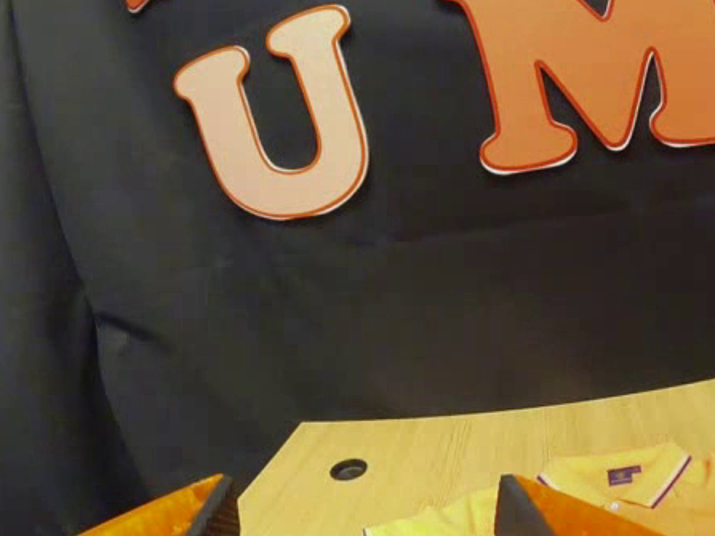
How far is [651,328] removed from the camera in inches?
23.94

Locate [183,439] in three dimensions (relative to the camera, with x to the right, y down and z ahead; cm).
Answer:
(-31.7, 35.3, 84.5)

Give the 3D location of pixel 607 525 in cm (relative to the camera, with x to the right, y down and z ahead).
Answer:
(6.8, 7.9, 11.1)

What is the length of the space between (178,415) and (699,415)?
84.4cm

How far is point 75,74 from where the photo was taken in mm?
786

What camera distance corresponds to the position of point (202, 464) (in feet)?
2.781

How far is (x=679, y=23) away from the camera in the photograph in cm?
46.2

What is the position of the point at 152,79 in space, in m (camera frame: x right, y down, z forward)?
(-0.345, -0.361, 0.761)

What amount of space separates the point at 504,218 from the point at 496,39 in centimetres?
26.1

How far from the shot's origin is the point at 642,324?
61.1cm

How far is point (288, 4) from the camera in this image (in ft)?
2.095

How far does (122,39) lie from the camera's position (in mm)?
757

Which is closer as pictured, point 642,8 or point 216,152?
point 642,8

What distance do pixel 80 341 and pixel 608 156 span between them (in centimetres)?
88.7

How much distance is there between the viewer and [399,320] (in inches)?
29.20

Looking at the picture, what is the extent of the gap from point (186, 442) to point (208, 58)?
29.36 inches

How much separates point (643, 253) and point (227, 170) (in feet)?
2.009

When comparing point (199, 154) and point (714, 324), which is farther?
point (199, 154)

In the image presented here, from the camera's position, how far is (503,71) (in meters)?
0.570

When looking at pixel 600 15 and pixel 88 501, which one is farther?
pixel 88 501

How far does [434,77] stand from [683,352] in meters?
0.543
